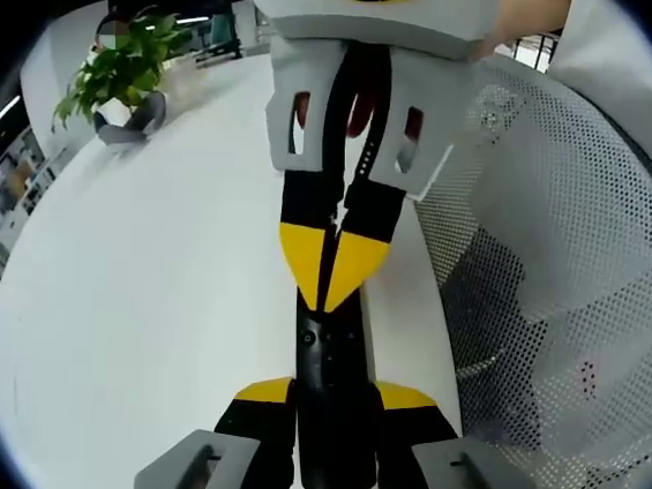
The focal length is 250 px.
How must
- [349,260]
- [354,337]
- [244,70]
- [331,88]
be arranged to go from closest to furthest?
[331,88] < [349,260] < [354,337] < [244,70]

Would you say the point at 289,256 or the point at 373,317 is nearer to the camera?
the point at 289,256

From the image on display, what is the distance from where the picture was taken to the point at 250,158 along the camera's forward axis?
261 millimetres

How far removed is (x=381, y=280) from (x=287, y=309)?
0.211 ft

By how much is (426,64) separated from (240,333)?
17.2cm

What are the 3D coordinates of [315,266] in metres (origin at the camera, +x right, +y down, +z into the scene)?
(-0.005, 0.010, 0.112)

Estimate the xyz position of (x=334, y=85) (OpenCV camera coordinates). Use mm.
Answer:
(2, -65, 85)

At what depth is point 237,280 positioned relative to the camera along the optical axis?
0.538 feet

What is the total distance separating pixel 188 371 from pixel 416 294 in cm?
15.8

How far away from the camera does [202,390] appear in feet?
0.38

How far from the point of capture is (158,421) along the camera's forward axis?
0.10 metres

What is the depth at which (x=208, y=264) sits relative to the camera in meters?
0.17

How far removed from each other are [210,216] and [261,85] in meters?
0.46

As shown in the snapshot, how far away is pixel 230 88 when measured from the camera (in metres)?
0.52

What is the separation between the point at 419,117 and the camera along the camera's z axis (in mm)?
84

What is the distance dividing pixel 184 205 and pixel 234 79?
0.63 meters

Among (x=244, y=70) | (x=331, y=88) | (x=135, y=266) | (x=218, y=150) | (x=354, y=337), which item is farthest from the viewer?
(x=244, y=70)

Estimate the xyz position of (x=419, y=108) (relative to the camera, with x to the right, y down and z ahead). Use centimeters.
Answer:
(3.6, -5.4, 8.1)

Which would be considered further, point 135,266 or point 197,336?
point 135,266

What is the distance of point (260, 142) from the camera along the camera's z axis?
0.28 meters

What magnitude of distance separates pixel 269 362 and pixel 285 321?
0.03 m

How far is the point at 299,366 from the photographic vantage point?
0.12 metres

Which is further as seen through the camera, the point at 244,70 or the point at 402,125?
the point at 244,70
